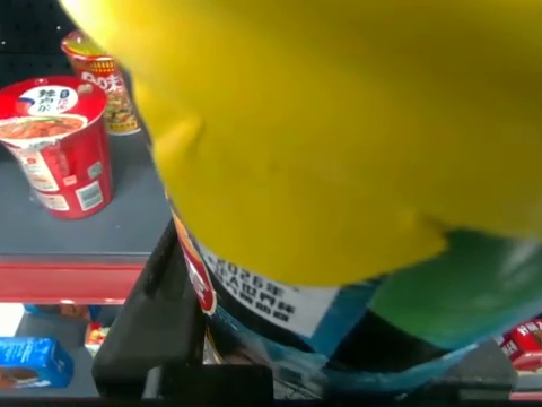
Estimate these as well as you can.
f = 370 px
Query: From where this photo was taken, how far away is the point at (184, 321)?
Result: Approximately 0.072 m.
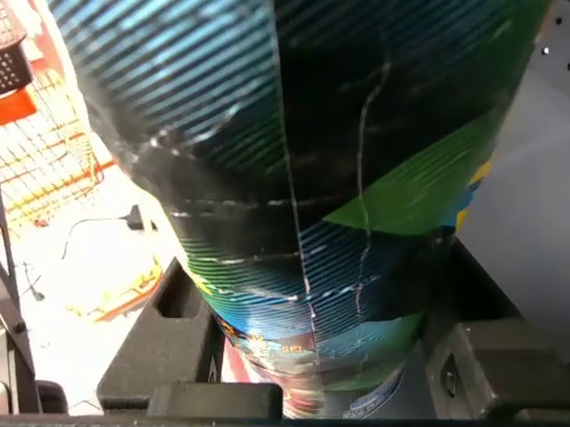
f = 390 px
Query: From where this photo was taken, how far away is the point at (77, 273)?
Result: Approximately 1.271 m.
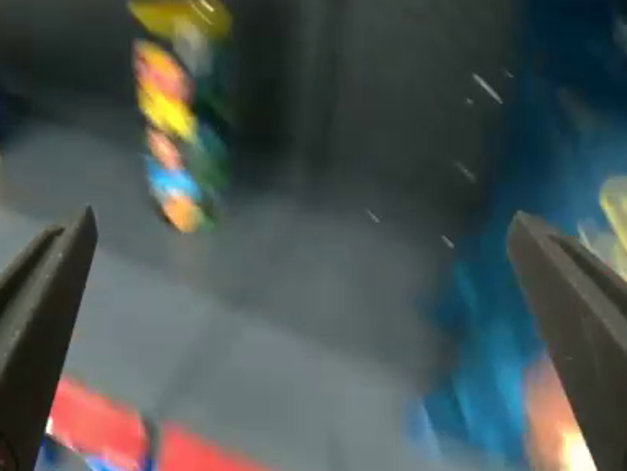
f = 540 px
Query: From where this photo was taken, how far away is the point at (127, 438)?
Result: Approximately 0.363 m.
